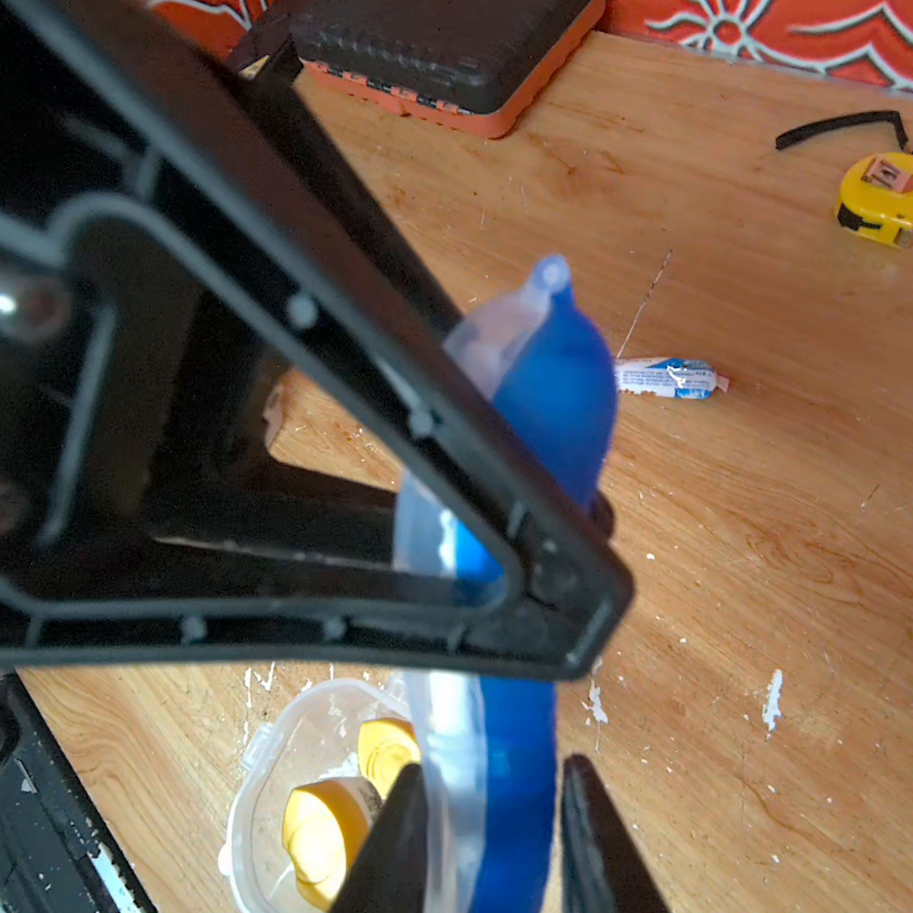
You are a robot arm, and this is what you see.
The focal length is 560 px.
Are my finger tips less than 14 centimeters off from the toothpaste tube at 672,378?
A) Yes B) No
B)
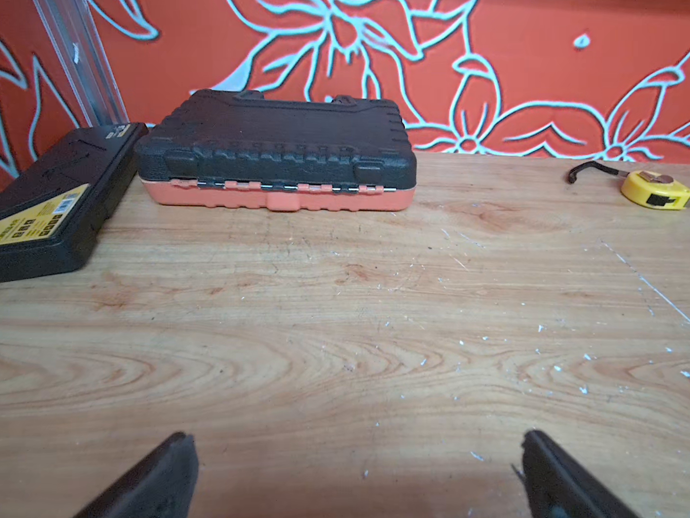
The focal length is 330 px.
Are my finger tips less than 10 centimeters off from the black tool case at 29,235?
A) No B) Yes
A)
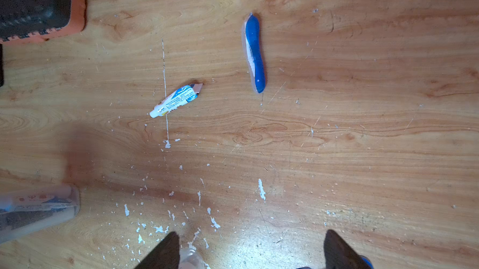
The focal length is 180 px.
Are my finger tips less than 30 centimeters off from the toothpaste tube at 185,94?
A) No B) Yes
B)
